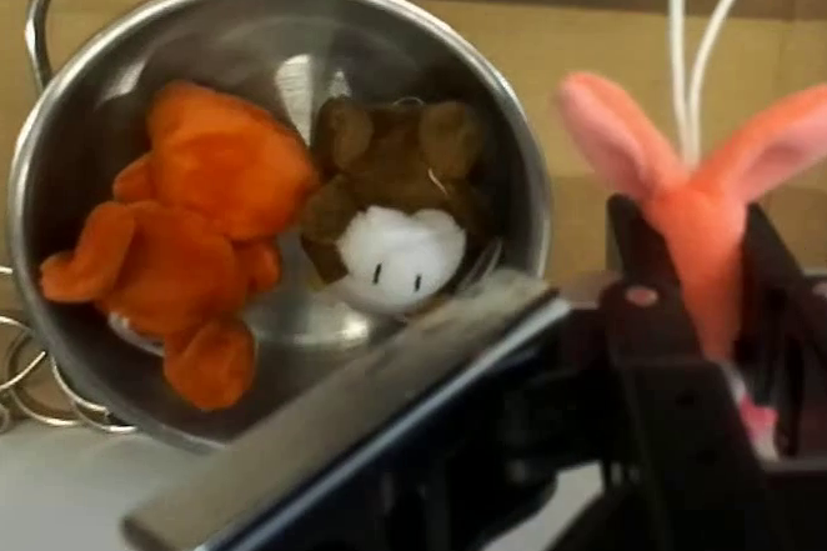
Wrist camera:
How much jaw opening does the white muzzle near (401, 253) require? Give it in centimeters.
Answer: 3.0 cm
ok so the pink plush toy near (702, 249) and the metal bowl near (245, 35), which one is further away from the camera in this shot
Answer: The metal bowl
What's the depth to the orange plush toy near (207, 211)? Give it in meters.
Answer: 0.222 m
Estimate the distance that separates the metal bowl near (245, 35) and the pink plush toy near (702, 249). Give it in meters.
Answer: 0.145 m
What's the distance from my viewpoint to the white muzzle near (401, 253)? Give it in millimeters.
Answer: 231 mm
